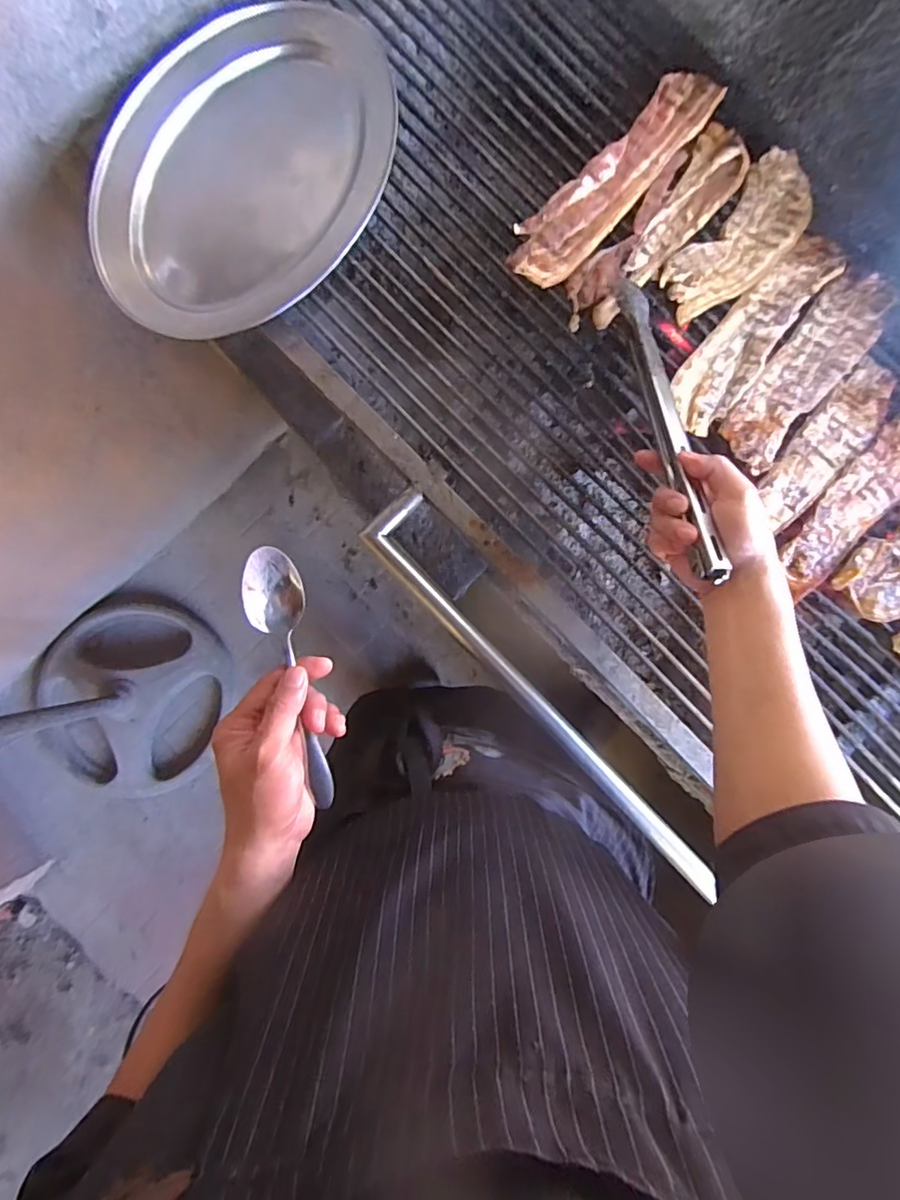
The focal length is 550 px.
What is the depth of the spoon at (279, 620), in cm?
41.1
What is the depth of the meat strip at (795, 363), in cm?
59.3
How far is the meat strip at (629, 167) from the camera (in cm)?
60.3
